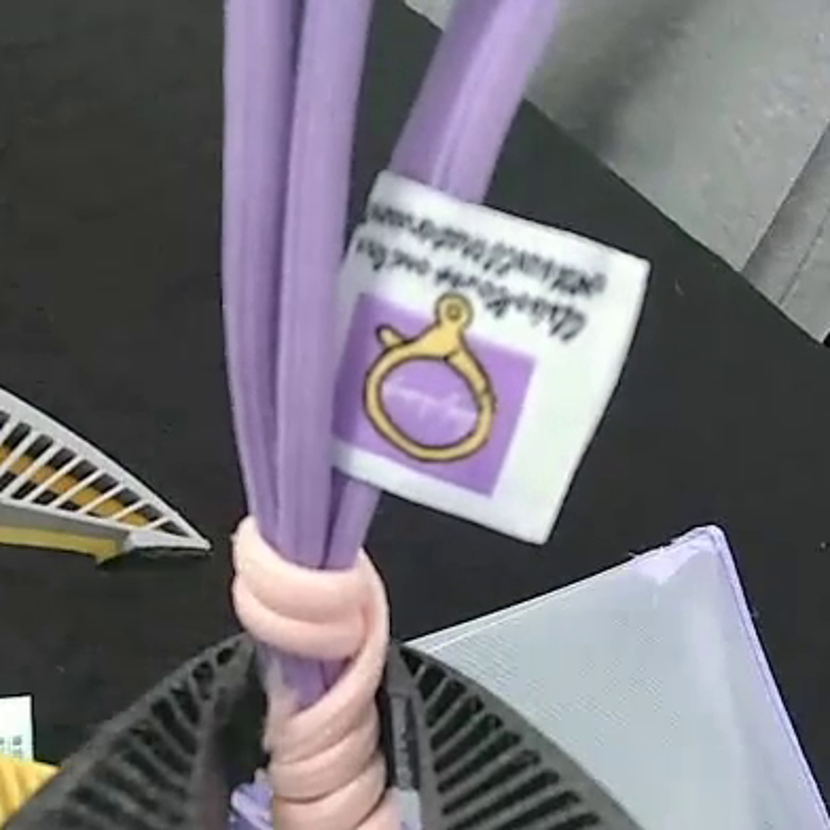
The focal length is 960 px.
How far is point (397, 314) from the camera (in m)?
0.091
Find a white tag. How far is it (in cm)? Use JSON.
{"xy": [488, 318], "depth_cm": 9.0}
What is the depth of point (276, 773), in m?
0.115
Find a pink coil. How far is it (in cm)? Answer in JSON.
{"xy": [337, 820], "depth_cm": 11.4}
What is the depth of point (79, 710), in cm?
25.3
